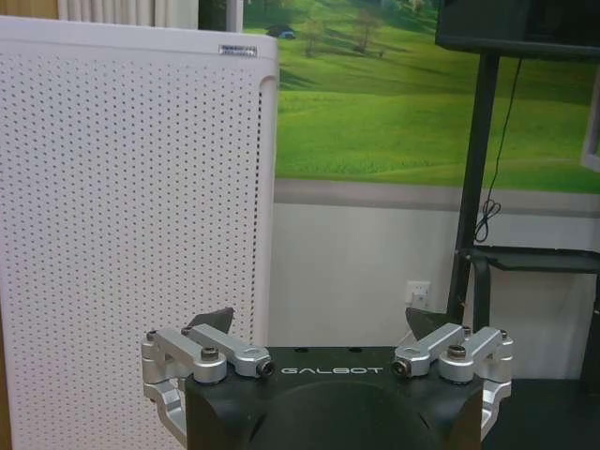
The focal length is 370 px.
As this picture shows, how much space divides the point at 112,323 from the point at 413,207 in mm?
980

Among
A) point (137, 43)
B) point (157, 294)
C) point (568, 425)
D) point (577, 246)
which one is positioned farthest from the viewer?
point (577, 246)

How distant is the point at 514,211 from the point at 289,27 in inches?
38.91

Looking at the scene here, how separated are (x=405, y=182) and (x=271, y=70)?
0.715 metres

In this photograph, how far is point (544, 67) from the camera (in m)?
1.201

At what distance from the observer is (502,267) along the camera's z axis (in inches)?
39.85

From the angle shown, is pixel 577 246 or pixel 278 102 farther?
pixel 577 246

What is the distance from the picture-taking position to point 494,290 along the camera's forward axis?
4.371ft

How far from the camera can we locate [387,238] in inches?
51.30

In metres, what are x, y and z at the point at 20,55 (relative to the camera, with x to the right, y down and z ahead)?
(-0.527, -0.325, 0.682)

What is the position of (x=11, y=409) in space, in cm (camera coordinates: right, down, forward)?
(-64.5, 39.9, 81.0)

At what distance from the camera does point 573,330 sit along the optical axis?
137.4 centimetres

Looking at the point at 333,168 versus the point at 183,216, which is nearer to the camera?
the point at 183,216

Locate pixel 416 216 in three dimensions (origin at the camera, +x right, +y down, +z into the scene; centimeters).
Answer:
(40.0, -4.7, 129.0)

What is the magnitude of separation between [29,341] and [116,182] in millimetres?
402

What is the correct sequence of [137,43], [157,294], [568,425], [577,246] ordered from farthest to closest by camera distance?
[577,246]
[568,425]
[157,294]
[137,43]

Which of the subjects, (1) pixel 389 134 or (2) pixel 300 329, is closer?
(1) pixel 389 134

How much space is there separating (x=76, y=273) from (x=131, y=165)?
0.257 metres

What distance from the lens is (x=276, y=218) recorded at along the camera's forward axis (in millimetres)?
1250

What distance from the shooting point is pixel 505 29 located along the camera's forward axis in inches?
37.27

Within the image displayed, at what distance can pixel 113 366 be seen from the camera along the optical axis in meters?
0.795

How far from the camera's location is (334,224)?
50.83 inches

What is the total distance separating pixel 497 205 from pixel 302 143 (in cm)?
71.5
